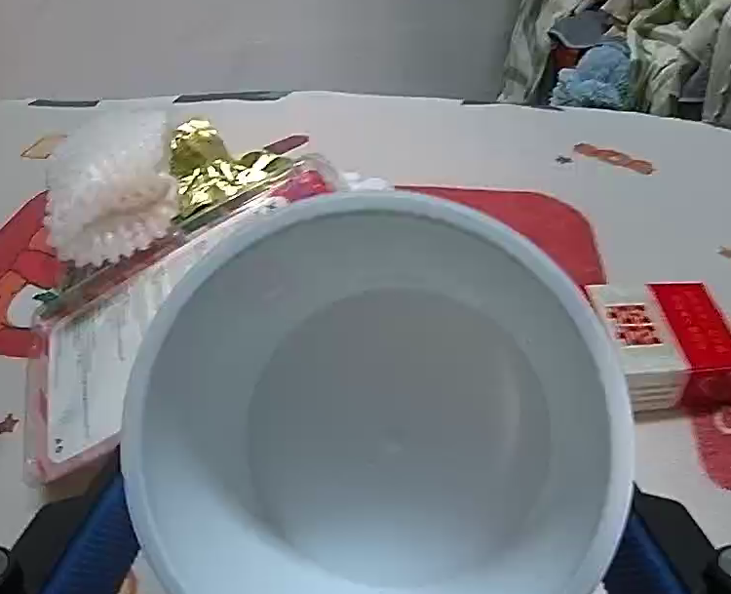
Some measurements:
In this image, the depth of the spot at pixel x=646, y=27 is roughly 72.7 centimeters.
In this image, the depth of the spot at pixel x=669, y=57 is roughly 67.3 centimeters.
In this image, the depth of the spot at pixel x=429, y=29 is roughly 109.9 centimeters.
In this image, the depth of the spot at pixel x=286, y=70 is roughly 112.6 centimeters.
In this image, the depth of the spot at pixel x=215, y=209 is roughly 26.9 centimeters.
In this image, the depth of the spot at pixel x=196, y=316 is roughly 10.1 centimeters.
